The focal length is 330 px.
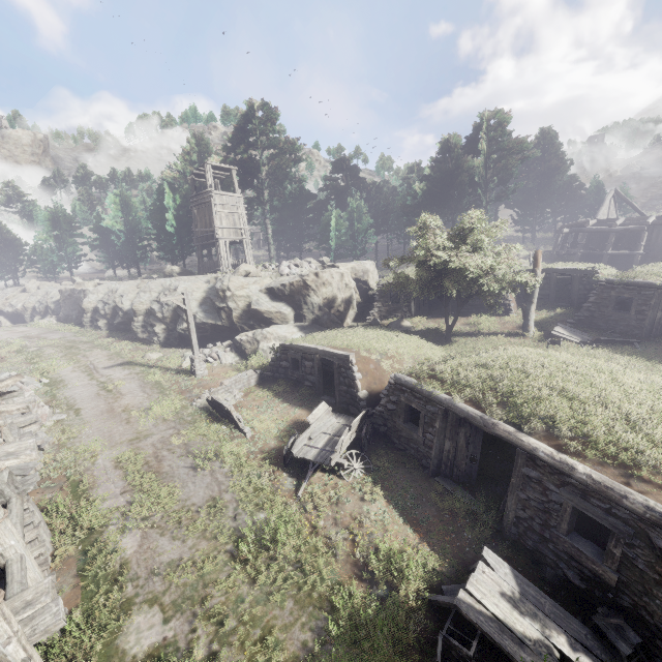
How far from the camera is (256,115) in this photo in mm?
30859

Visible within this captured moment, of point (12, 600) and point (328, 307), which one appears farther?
point (328, 307)

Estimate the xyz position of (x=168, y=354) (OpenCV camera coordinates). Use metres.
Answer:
(-11.28, 1.61, 22.92)

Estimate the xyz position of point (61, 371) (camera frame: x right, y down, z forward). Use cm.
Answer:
(-1613, 245, 1981)

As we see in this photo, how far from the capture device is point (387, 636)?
6449 mm

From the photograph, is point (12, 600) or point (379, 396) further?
point (379, 396)

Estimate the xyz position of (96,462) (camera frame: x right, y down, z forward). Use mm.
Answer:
(-8311, 4679, 11742)

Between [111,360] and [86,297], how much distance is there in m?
15.2

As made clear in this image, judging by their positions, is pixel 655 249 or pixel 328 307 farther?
pixel 655 249

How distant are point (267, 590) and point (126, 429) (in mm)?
9513

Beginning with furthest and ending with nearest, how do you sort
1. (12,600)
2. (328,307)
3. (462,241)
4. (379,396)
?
(328,307) > (462,241) > (379,396) > (12,600)

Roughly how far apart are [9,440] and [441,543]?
519 inches

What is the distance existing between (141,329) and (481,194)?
103 feet

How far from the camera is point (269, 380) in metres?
18.3

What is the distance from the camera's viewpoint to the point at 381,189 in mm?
45469

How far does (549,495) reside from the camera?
25.2 ft

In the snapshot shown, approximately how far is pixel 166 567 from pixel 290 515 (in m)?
3.16

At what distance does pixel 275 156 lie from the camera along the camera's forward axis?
33.7 m

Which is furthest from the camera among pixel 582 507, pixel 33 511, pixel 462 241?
pixel 462 241

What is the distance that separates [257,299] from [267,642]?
17.9 metres

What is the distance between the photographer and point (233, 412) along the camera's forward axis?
13.9 metres

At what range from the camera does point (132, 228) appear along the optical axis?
4216 cm

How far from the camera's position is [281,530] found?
343 inches
